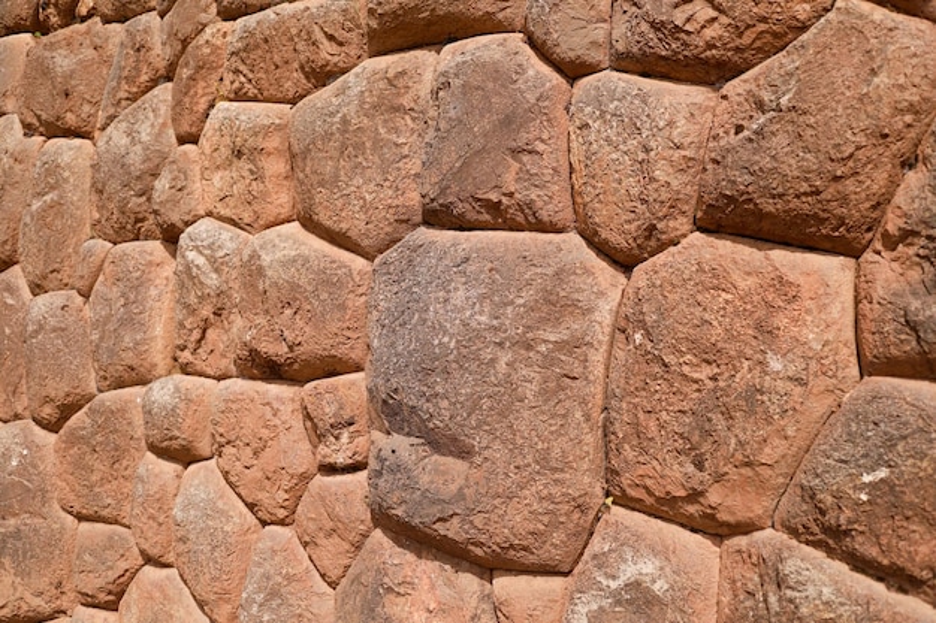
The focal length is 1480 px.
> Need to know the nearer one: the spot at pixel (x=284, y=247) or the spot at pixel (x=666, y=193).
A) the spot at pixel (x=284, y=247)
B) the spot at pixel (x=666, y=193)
B
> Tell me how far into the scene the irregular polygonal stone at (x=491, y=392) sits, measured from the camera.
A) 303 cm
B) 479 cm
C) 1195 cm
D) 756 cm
A
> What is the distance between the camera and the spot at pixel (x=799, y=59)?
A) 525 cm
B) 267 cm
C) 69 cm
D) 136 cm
B
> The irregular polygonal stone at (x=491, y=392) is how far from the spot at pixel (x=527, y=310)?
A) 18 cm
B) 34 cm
A
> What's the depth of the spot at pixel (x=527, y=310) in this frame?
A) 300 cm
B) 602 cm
A
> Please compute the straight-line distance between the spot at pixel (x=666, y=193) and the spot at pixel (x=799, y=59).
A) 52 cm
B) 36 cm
B
